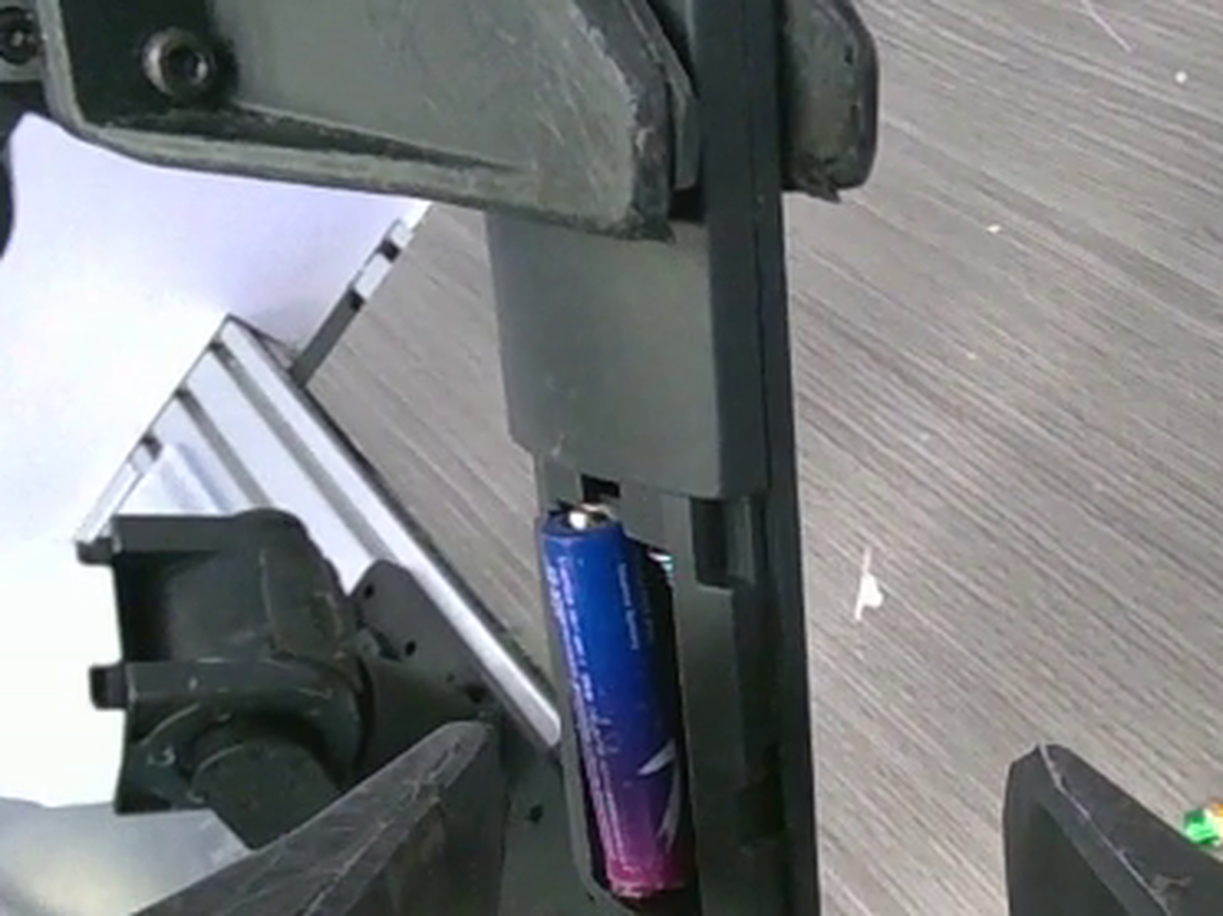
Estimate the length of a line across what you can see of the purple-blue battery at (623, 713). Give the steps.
Actual size ≈ 4.3 cm
Edge pixels: (584, 504), (658, 893)
Size in the image = √((658 − 584)² + (893 − 504)²) = 396 px
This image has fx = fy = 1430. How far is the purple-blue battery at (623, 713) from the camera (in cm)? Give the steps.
Distance = focal length × actual size ÷ size in the image = 1430 × 4.3 ÷ 396 = 15.5 cm
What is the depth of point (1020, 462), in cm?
43.4
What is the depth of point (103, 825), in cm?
63.2
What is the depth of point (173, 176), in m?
0.66
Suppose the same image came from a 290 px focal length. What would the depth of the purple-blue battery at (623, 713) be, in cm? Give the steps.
Distance = focal length × actual size ÷ size in the image = 290 × 4.3 ÷ 396 = 3.1 cm
